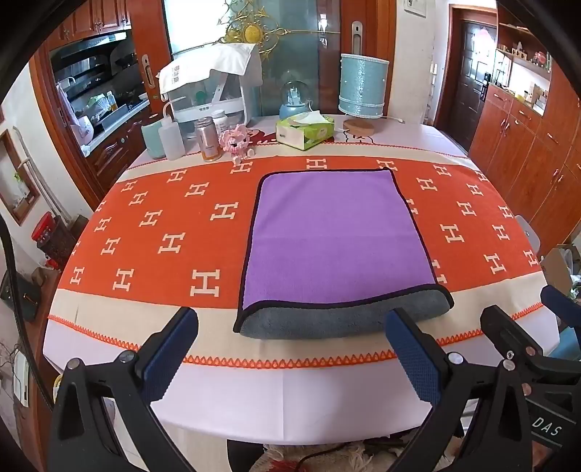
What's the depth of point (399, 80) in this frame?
around 57.4 centimetres
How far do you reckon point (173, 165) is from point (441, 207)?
around 68.2 centimetres
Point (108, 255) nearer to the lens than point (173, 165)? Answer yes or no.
yes
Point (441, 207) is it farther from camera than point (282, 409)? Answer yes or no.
yes
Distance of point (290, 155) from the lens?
around 51.7 centimetres
